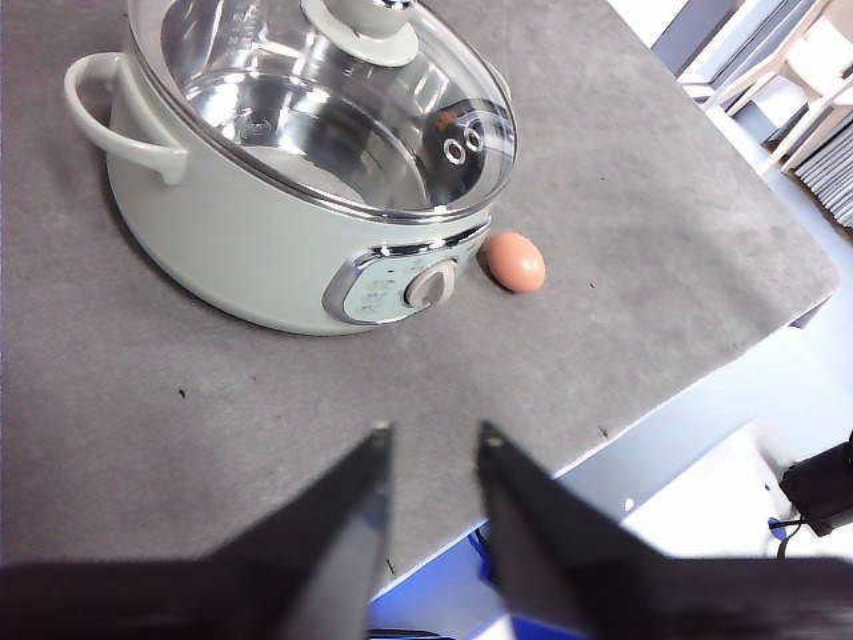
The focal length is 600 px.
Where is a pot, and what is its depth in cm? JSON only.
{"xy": [312, 154], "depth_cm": 48.9}
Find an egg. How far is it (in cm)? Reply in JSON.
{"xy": [516, 263], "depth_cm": 52.1}
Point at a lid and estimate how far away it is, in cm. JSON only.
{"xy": [377, 116], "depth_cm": 47.5}
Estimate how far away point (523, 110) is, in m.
0.71
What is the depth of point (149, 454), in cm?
32.9
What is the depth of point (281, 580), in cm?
6.6
